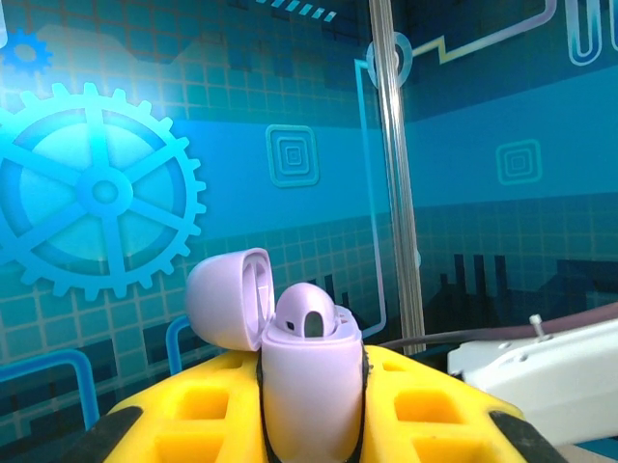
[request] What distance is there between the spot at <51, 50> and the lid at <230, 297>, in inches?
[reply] I'd say 22.0in.
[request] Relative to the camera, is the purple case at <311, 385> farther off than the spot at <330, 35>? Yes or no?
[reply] no
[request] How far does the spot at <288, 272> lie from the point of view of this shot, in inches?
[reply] Its depth is about 27.3in.
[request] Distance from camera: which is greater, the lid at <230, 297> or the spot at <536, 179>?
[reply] Looks like the spot at <536, 179>.
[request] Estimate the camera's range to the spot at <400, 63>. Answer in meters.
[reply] Close to 0.839m.
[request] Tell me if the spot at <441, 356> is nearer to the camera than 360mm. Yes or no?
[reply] yes
